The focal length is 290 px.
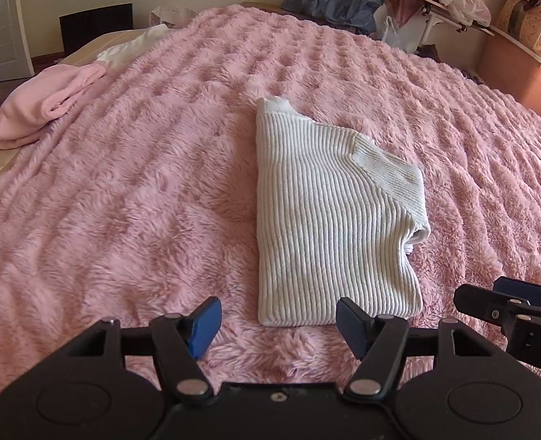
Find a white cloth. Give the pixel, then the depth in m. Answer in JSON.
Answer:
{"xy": [133, 44], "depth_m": 0.673}

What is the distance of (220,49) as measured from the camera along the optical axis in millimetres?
563

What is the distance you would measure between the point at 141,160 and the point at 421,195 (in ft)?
1.148

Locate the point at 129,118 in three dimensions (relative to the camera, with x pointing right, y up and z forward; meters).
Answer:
(-0.215, 0.155, 0.395)

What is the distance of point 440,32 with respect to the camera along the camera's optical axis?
1240 mm

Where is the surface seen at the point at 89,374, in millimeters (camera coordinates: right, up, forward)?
(-45, -37, 56)

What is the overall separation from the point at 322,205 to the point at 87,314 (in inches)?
9.89

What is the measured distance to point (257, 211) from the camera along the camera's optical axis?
1.014 ft

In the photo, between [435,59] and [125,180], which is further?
[435,59]

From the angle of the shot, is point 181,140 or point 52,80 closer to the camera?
point 181,140

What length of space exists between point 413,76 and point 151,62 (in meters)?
0.646

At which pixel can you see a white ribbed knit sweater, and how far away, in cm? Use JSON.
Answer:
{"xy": [322, 210], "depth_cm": 28.7}

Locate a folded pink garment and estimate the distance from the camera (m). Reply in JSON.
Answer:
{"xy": [42, 104], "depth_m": 0.375}

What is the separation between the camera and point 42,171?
331 mm

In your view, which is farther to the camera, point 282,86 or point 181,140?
point 282,86

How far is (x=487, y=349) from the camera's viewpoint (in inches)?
2.46

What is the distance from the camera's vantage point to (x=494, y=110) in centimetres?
68.4

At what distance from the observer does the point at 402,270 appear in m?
0.260

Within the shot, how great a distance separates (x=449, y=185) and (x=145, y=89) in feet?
1.716

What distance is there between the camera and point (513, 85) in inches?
39.99

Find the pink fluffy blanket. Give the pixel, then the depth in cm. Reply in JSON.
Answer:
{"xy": [113, 210], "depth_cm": 28.9}
